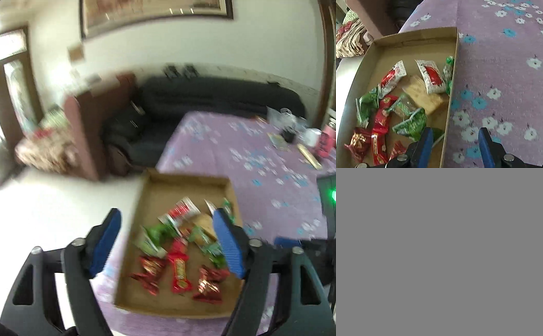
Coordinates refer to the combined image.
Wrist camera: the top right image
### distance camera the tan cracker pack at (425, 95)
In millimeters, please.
The distance between the lens and the tan cracker pack at (425, 95) is 216 millimeters.

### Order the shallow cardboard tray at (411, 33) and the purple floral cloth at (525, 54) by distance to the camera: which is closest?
Between the purple floral cloth at (525, 54) and the shallow cardboard tray at (411, 33), the nearer to the camera turns out to be the purple floral cloth.

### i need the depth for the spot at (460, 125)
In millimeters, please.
The z-distance from the camera to the spot at (460, 125) is 190 millimeters.

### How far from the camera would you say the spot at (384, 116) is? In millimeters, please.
The depth of the spot at (384, 116) is 208 millimeters.

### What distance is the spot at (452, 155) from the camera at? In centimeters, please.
The camera is separated from the spot at (452, 155) by 17 centimeters.

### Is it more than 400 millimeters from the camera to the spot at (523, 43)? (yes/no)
No

